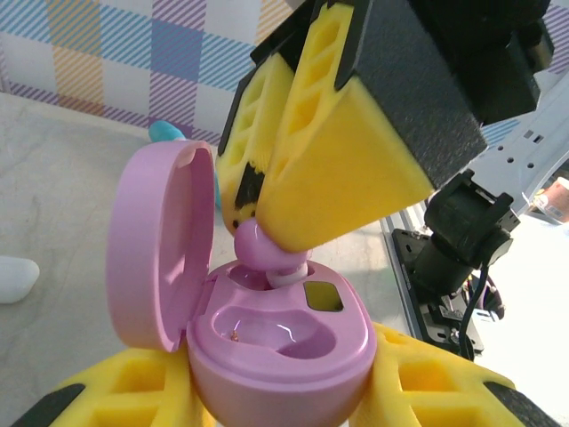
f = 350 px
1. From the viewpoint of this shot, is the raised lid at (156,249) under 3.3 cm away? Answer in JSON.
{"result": false}
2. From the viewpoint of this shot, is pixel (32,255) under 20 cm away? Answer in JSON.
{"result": false}
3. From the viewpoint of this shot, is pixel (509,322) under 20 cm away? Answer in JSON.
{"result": false}
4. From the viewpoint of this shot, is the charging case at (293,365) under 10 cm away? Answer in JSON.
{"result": true}
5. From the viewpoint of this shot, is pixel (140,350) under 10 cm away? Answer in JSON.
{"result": true}
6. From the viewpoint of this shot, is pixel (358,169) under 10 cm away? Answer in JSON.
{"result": true}
